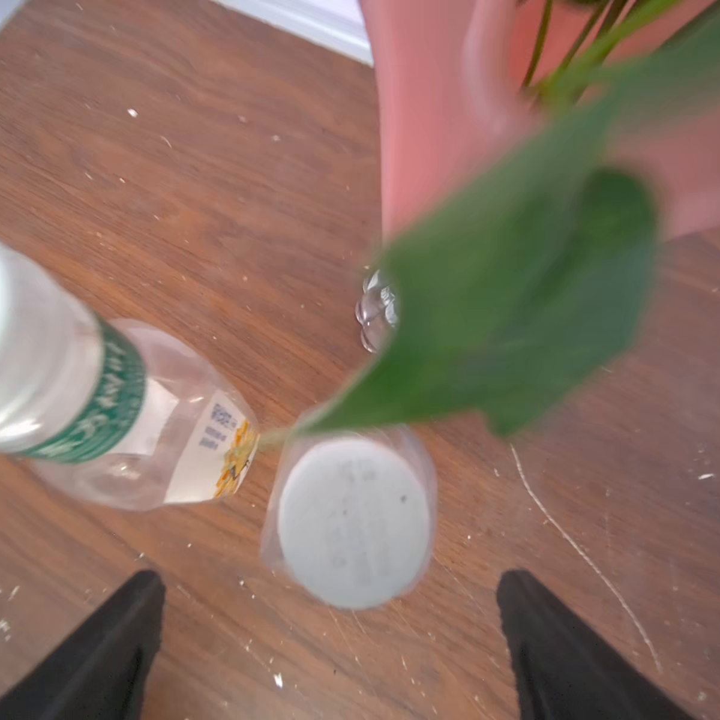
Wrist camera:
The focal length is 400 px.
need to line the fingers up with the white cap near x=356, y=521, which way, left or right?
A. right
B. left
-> A
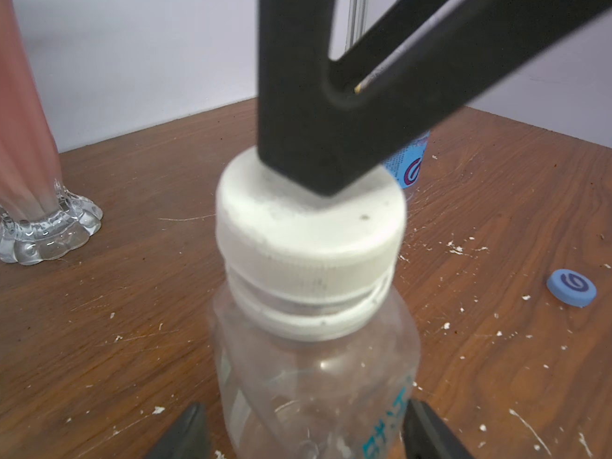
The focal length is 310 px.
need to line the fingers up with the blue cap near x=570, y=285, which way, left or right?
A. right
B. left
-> A
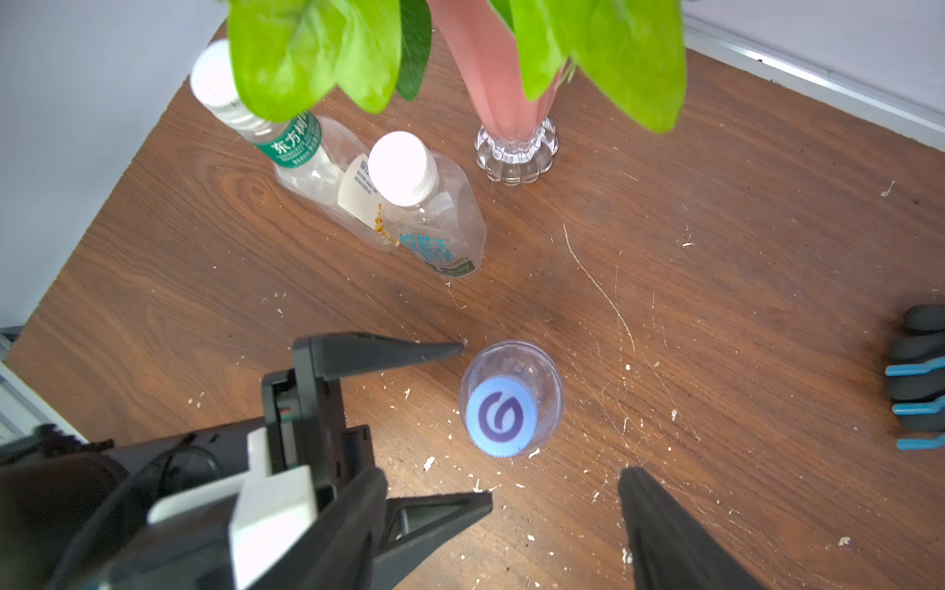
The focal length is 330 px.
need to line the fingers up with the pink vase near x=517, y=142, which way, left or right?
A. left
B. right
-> B
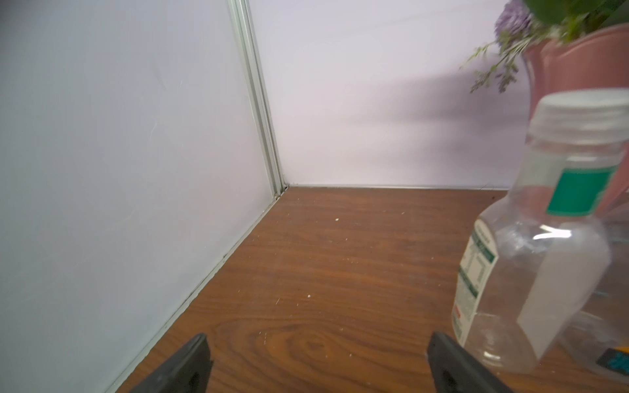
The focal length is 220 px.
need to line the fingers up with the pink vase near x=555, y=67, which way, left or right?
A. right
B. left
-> A
